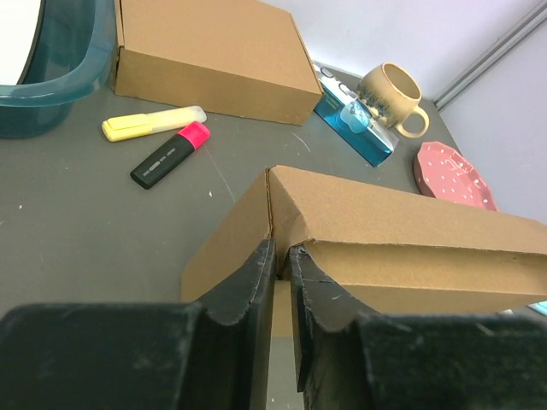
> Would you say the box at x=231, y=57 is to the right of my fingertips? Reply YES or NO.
NO.
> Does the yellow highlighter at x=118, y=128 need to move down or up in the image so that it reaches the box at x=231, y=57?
Up.
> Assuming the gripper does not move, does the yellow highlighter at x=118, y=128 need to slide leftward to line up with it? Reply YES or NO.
NO.
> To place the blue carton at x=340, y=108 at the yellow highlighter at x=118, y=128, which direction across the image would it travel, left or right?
Left.
